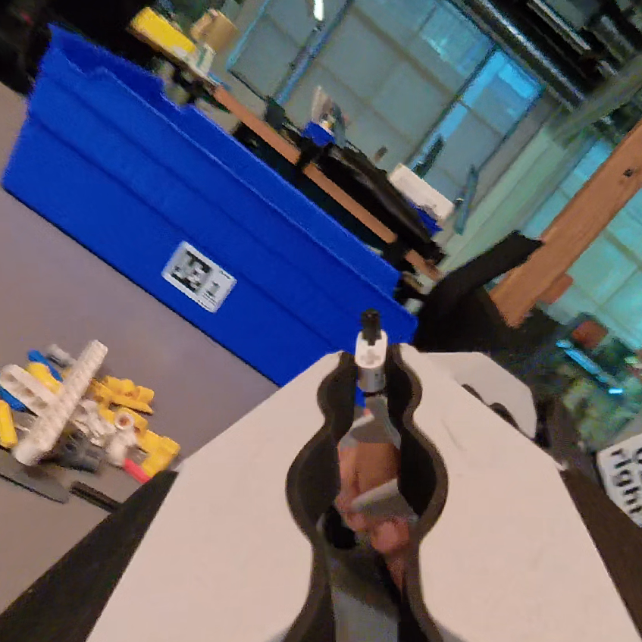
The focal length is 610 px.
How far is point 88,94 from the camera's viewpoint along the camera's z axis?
15.89 inches

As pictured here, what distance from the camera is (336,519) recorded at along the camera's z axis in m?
0.290

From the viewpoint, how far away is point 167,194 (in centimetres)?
41.5

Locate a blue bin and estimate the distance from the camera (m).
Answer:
[153,196], 0.417 m

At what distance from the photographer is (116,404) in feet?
0.961

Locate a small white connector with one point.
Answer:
(367, 348)

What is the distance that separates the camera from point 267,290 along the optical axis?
0.426m
